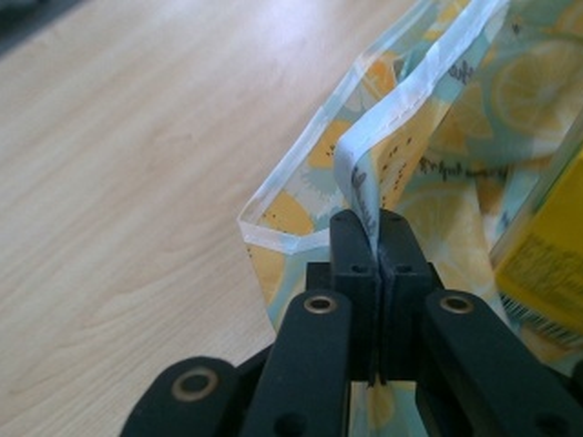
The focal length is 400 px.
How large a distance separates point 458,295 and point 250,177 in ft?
0.539

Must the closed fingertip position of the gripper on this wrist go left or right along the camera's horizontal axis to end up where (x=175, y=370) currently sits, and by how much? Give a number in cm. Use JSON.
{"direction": "left", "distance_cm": 3.7}

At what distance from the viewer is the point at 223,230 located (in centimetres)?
21.1

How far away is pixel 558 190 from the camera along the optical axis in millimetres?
87

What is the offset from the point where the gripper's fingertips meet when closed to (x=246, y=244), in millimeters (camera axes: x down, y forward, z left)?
(6, 89, 41)

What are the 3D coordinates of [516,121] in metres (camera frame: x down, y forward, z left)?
(-0.047, 0.181, -0.108)

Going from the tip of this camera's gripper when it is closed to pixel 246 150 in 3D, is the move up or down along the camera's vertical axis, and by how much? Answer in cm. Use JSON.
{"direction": "up", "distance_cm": 4.7}

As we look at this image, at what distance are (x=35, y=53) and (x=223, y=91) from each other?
0.559 feet

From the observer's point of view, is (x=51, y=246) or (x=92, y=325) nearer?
(x=92, y=325)

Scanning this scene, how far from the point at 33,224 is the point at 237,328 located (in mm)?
144

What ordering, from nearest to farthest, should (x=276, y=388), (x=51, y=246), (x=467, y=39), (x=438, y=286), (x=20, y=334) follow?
(x=276, y=388), (x=438, y=286), (x=467, y=39), (x=20, y=334), (x=51, y=246)

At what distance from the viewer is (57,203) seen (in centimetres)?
24.5

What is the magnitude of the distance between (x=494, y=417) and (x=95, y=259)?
8.54 inches

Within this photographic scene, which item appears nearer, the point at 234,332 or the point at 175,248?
the point at 234,332

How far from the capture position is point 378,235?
95mm

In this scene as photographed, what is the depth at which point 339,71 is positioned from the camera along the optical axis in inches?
9.64

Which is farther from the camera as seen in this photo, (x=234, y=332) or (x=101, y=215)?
(x=101, y=215)

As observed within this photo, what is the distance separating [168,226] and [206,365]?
167mm

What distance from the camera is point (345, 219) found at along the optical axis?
0.110 metres

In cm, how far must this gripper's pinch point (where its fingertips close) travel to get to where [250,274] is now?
9.5

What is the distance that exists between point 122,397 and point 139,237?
0.262 ft

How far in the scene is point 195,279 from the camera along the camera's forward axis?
20.2 centimetres

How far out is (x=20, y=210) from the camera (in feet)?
0.815

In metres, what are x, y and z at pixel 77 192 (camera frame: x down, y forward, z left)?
(-0.016, 0.245, 0.126)

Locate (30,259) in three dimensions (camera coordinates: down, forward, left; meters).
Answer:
(0.023, 0.230, 0.144)

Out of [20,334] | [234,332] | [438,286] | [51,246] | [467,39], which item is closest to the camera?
[438,286]

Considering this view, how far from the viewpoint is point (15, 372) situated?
0.201 m
